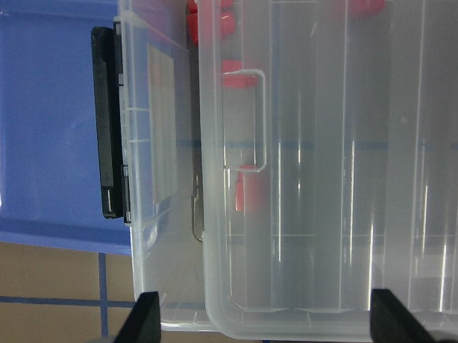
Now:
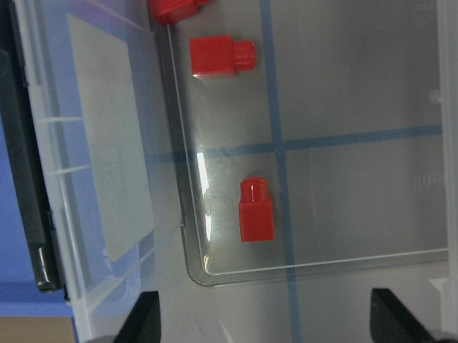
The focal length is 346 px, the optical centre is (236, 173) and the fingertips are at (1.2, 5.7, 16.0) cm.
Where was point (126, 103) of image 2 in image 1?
[170, 101]
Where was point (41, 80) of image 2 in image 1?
[130, 83]
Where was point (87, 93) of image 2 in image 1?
[151, 94]
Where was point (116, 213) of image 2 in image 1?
[159, 174]
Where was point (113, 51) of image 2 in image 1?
[166, 65]
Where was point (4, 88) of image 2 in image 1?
[99, 85]
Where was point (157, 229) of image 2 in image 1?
[177, 193]
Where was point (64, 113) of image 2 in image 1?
[140, 105]
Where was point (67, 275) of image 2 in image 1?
[131, 206]
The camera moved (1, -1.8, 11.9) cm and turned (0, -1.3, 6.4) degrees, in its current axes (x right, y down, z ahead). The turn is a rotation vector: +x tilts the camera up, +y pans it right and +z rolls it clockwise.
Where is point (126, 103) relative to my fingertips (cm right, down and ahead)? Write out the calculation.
Same point in image 1: (170, 101)
Lens distortion: small
With the camera's turn undone = (170, 101) rotated by (0, 1.3, -6.4) degrees = (171, 109)
Disparity in x = 171 - 126 = 45 px
Pixels from centre = 171 - 236 = -65 px
Depth = (focal length * move right - pixels from centre * move ahead) / disparity = (346 * 1 - (-65) * 11.9) / 45 = (346 - (-773.5)) / 45 = 1119.5 / 45 = 24.9 cm
Right of the camera = (x - centre x) * depth / focal length = (126 - 236) * 24.9 / 346 = -7.9 cm
Down from the camera = (y - centre y) * depth / focal length = (103 - 173) * 24.9 / 346 = -5.0 cm
Offset = (right, down, depth) - fingertips = (-7.9, -5.0, 24.9) - (1.2, 5.7, 16.0) = (-9.1, -10.7, 8.9) cm
If I closed now, would that point be between the fingertips? no
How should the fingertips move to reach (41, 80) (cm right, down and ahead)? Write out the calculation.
Same point in image 1: (130, 83)
Lens distortion: small
With the camera's turn undone = (130, 83) rotated by (0, 1.3, -6.4) degrees = (129, 95)
Disparity in x = 129 - 41 = 88 px
Pixels from centre = 129 - 236 = -107 px
Depth = (focal length * move right - pixels from centre * move ahead) / disparity = (346 * 1 - (-107) * 11.9) / 88 = (346 - (-1273.3)) / 88 = 1619.3 / 88 = 18.4 cm
Right of the camera = (x - centre x) * depth / focal length = (41 - 236) * 18.4 / 346 = -10.4 cm
Down from the camera = (y - centre y) * depth / focal length = (80 - 173) * 18.4 / 346 = -4.9 cm
Offset = (right, down, depth) - fingertips = (-10.4, -4.9, 18.4) - (1.2, 5.7, 16.0) = (-11.6, -10.6, 2.4) cm
If I closed now, would that point be between the fingertips? no
